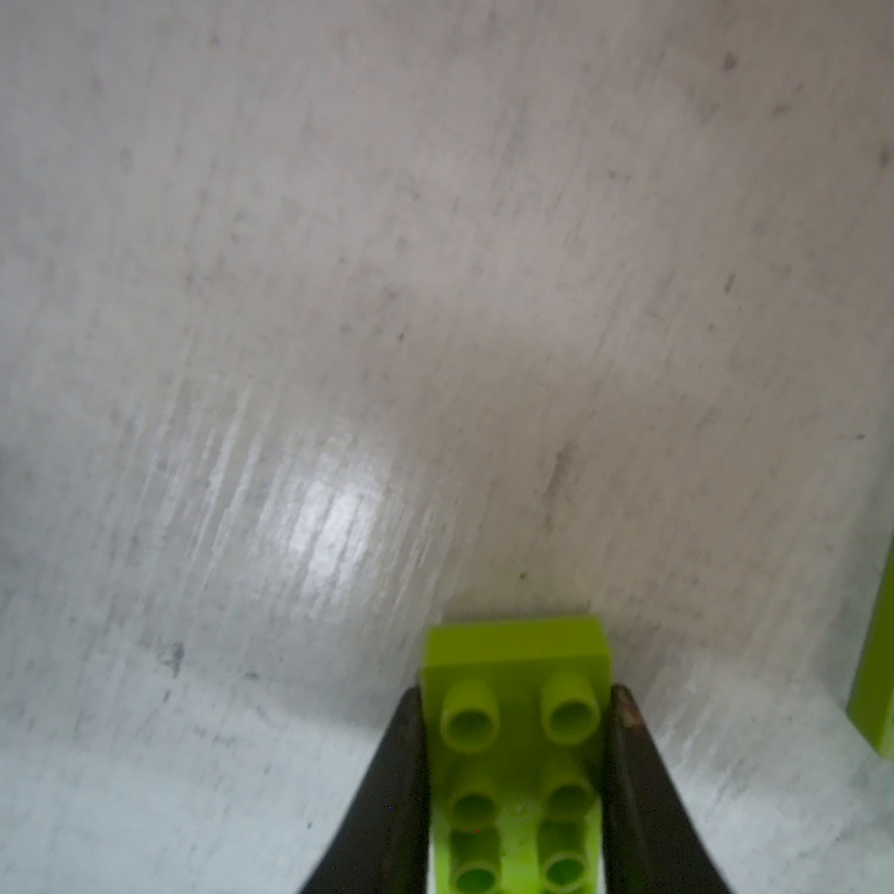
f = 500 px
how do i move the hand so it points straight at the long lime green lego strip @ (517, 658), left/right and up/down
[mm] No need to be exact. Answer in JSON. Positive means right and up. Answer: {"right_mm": 0, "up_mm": 19}
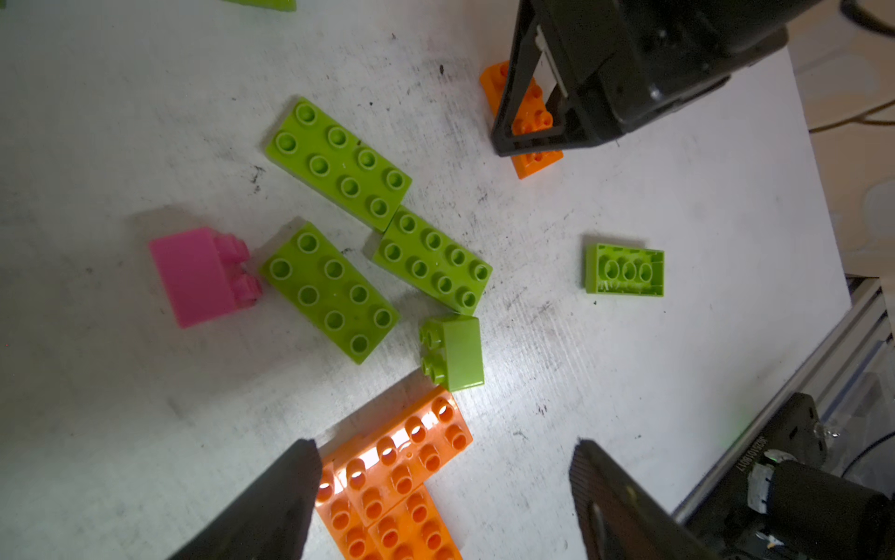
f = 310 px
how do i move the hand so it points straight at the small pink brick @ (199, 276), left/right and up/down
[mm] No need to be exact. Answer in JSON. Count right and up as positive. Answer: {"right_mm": -90, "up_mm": 37}
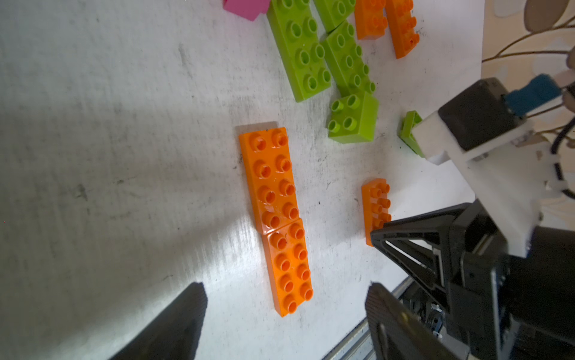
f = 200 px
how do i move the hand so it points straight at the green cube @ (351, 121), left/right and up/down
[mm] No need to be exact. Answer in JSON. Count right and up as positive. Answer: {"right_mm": 50, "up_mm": 56}
